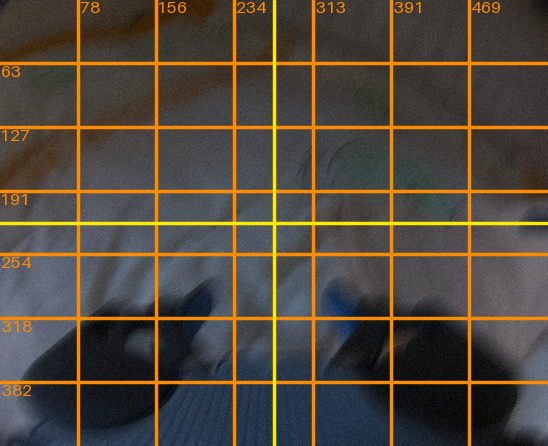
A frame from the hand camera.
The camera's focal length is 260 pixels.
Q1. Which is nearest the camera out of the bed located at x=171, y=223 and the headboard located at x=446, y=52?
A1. Closer: the bed

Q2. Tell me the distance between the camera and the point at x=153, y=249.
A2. It's about 170 millimeters away.

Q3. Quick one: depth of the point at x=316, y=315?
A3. The depth is 169 millimeters.

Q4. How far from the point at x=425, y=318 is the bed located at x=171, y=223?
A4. It's about 181 millimeters.

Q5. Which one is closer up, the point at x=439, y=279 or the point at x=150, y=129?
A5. It's the point at x=439, y=279.

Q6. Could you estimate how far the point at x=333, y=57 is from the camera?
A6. About 726 millimeters from the camera.

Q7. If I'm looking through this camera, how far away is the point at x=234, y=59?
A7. Maybe 615 millimeters.

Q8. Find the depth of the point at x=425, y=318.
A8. The depth is 78 millimeters.

